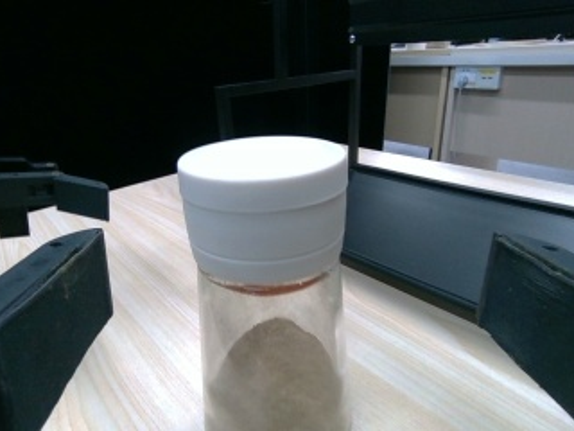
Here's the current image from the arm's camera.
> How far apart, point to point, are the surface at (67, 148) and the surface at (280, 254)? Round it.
Roughly 1.30 m in a straight line.
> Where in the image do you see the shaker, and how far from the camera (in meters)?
(268, 288), 0.13 m
